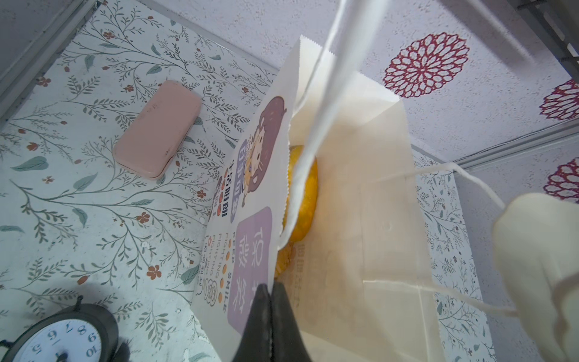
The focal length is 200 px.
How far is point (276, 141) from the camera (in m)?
0.131
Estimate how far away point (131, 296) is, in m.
0.273
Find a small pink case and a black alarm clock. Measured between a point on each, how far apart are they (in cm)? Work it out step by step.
Small pink case: at (149, 142), depth: about 31.3 cm
Black alarm clock: at (77, 335), depth: about 22.1 cm
Gap across the image: about 21.4 cm
Depth gap = 31.3 - 22.1 = 9.2 cm
Straight-line distance = sqrt(gap across the image^2 + depth gap^2) = sqrt(21.4^2 + 9.2^2) = 23.3 cm
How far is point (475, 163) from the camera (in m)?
0.735
